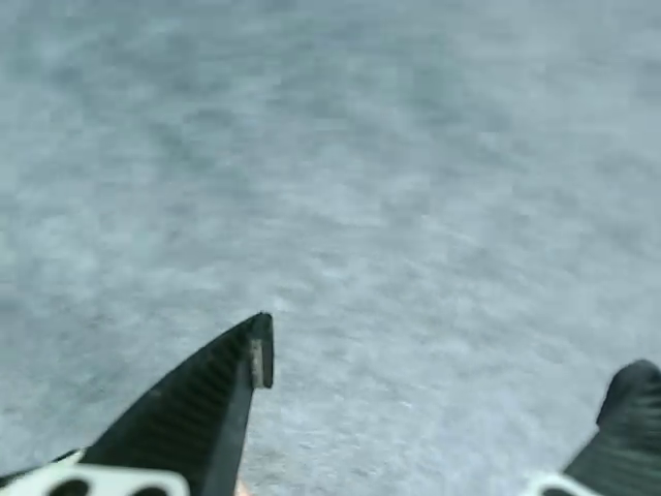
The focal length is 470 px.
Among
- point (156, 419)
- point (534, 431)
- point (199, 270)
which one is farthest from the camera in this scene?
point (534, 431)

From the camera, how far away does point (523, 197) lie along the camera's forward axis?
15.3 centimetres

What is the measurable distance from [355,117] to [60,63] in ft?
0.28

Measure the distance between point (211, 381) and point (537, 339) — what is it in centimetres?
13.0

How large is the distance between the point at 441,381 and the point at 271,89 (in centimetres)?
12.8

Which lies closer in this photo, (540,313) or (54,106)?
(54,106)

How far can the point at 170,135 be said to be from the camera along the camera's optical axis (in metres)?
0.14

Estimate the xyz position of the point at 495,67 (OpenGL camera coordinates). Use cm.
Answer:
(4.9, 5.1, -13.6)

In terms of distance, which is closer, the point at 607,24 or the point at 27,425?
the point at 607,24

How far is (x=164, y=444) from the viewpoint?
82mm

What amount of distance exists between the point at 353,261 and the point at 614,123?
0.09 meters

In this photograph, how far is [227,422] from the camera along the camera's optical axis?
9.1 centimetres

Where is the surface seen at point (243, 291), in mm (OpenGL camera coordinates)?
(-29, -17, -166)

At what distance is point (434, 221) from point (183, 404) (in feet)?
0.32

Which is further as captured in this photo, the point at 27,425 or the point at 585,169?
the point at 27,425

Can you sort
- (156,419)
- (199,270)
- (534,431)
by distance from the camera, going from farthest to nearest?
(534,431) → (199,270) → (156,419)

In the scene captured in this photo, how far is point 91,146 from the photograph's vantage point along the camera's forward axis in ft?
0.46

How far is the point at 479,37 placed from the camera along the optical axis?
13.2cm

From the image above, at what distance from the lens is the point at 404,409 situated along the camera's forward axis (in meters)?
0.19

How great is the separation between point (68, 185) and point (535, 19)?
14.6cm

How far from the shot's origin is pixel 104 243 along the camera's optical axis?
15.7 cm

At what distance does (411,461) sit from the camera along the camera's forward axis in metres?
0.20

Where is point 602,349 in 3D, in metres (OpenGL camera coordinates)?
(0.107, -0.040, -0.181)
